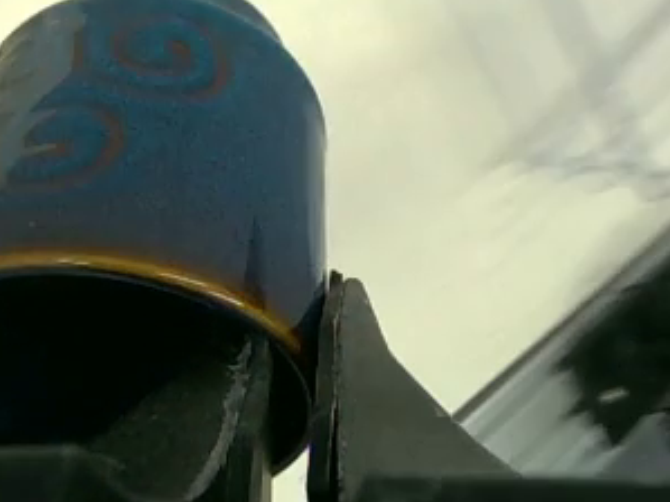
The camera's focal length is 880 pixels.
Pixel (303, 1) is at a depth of 44 centimetres.
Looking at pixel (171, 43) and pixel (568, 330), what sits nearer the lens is pixel (171, 43).
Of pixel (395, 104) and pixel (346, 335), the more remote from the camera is pixel (395, 104).
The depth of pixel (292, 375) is 12 centimetres.
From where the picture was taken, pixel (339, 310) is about 12 centimetres away.
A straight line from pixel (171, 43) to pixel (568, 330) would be 45 centimetres long.
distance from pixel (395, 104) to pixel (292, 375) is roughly 37 centimetres
